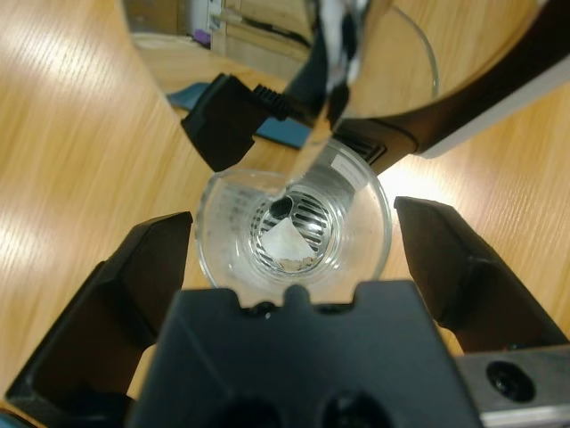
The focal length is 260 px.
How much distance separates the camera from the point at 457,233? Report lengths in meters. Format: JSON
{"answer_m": 0.083}

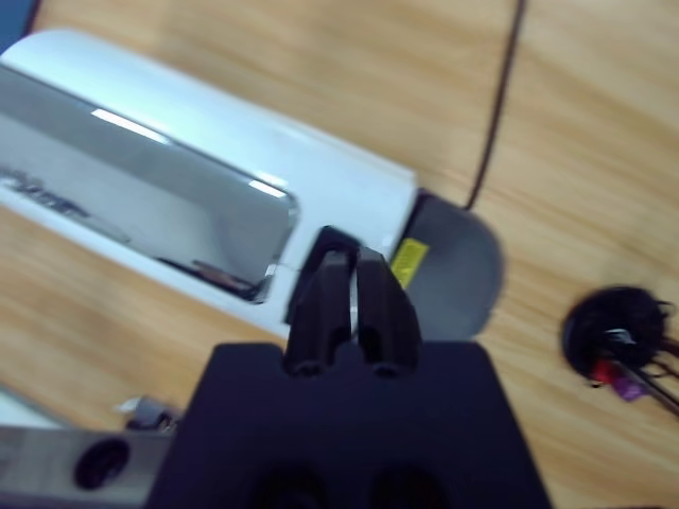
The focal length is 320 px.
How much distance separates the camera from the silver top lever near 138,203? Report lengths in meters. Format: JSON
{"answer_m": 0.132}

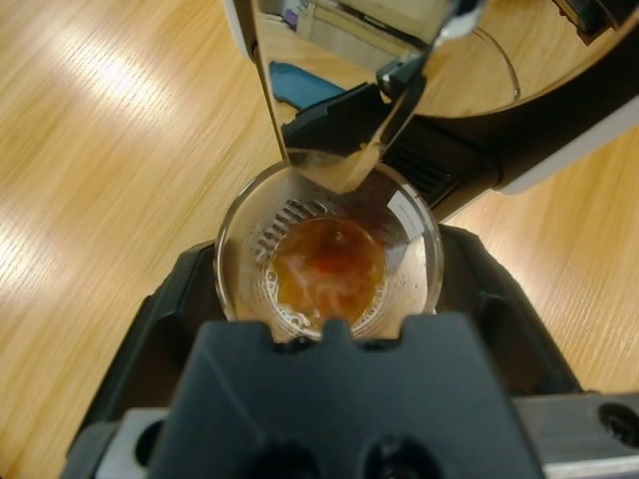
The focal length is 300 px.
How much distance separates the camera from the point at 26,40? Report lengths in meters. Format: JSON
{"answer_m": 0.219}

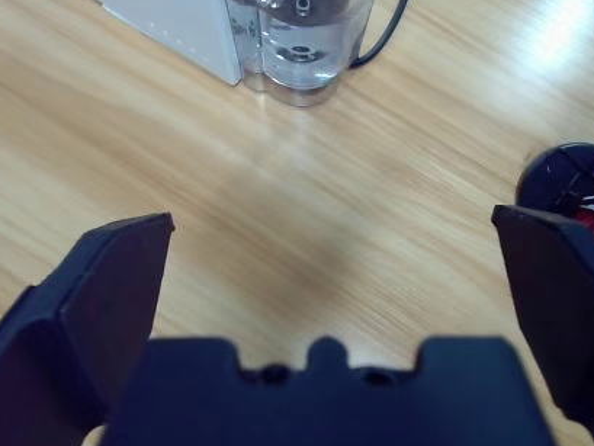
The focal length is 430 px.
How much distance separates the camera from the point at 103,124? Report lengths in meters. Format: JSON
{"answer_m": 0.335}

